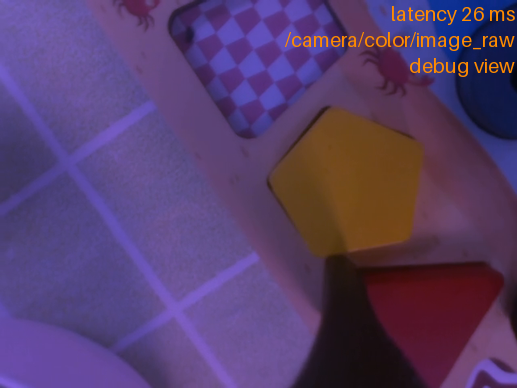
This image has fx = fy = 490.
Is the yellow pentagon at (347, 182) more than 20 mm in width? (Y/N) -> Y
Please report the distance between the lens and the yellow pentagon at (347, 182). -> ~122 mm
